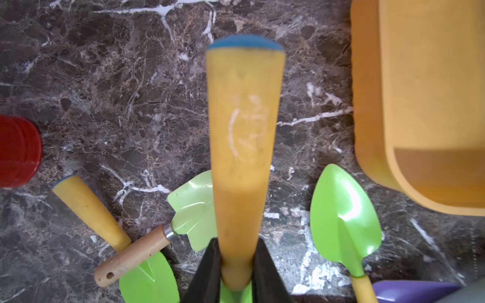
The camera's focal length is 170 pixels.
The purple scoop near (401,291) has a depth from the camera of eighteen centimetres.
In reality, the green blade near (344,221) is eight centimetres wide.
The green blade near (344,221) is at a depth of nineteen centimetres.
